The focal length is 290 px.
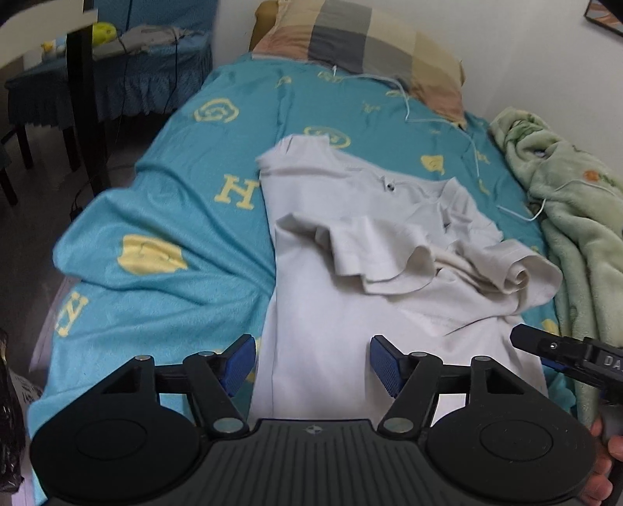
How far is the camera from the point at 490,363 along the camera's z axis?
0.276 feet

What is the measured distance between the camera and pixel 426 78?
29.39 inches

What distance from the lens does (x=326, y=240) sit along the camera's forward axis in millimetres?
199

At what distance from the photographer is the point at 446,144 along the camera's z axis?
0.587m

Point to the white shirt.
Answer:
(351,311)

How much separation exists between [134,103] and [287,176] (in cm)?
79.0

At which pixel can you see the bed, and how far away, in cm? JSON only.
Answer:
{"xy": [175, 241], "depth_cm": 22.8}

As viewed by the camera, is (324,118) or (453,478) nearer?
(453,478)

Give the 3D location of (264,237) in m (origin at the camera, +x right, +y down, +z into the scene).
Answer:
(-0.047, -0.031, 0.266)

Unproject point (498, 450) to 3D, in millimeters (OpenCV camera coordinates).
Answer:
(39, 38, 43)

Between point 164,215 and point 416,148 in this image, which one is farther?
point 416,148

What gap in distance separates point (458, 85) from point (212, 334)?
44.16 inches

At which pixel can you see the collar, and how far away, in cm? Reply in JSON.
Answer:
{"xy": [389, 183], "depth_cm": 33.7}

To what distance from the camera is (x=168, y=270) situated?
21.2 centimetres

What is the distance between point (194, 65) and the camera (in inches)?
25.72

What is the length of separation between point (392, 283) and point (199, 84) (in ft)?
2.987

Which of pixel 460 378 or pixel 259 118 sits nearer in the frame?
pixel 460 378

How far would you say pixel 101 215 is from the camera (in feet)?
0.760

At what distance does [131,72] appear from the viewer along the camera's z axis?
1.870ft

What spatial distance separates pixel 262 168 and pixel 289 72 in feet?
1.504
